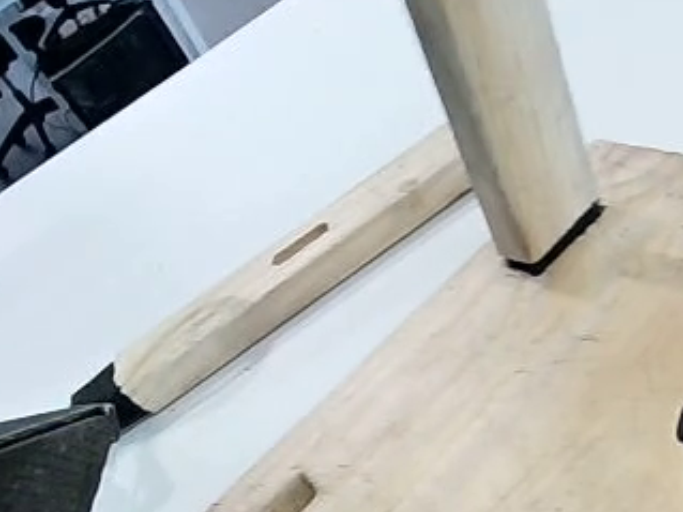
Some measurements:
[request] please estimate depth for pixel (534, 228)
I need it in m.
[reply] 0.203 m.
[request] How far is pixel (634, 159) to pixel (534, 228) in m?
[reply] 0.052 m.
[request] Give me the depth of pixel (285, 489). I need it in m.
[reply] 0.181 m.
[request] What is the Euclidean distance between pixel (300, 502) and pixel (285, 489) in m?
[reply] 0.006 m.
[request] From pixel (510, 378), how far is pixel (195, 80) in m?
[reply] 0.490 m.
